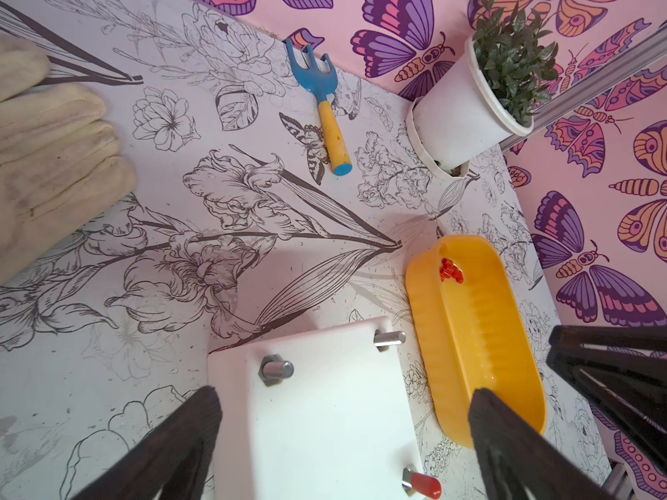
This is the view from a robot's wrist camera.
Input: left or right of the gripper, the yellow handle at x=333, y=138? Tell me briefly.
Output: That's left.
Input: Still short of the bare silvery screw at x=275, y=368 after the jaws advance 0.028 m straight ahead?
Output: Yes.
Input: Along the approach axis only, how far from the fingertips to the cream glove at x=44, y=174? Tell me briefly.
Output: Roughly 0.135 m ahead of the tips.
Input: find the forward offset of the yellow tray at x=470, y=327 from the fingertips along the approach axis
Tell me briefly.
Output: 0.272 m forward.
Input: If I want the jaws centered on the yellow handle at x=333, y=138 vertically in the wrist view, how far up or down do I go? Tell me briefly.
Output: Jog 0.040 m up.
Input: What movement along the gripper's own three axes takes its tips to the potted plant at x=478, y=105? Answer in a sentence.
Output: The move is 0.193 m right, 0.075 m up and 0.390 m forward.
